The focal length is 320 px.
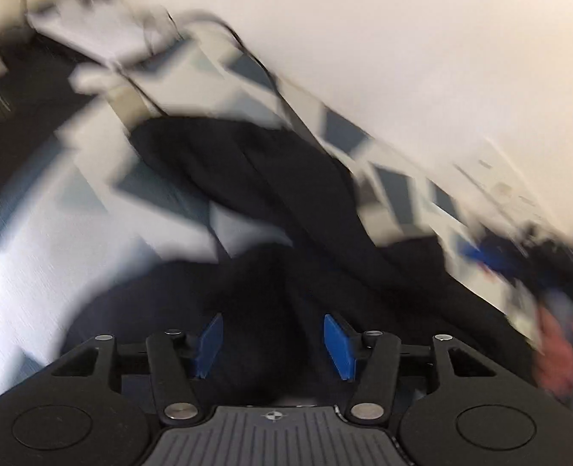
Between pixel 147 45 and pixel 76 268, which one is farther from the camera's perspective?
pixel 147 45

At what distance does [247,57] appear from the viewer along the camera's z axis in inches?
18.42

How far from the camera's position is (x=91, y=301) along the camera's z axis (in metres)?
0.218

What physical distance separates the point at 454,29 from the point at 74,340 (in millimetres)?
612

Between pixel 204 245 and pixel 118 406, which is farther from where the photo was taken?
pixel 204 245

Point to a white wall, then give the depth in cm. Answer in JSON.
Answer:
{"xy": [421, 47], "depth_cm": 41.5}

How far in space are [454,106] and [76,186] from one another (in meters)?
0.573

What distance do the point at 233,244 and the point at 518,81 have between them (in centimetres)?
53.3

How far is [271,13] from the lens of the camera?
42.4 cm

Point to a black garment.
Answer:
[280, 200]

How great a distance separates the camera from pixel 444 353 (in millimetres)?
81

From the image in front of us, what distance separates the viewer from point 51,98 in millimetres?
268

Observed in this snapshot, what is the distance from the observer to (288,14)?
16.62 inches

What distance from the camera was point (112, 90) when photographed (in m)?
0.318

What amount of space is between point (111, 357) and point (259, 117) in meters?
0.389

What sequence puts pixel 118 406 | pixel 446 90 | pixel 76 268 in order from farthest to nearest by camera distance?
1. pixel 446 90
2. pixel 76 268
3. pixel 118 406

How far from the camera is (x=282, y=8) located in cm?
41.4

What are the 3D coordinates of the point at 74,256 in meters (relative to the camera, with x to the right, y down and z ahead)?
(-0.183, 0.019, 0.231)

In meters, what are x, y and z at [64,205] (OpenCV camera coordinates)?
(-0.206, -0.027, 0.244)
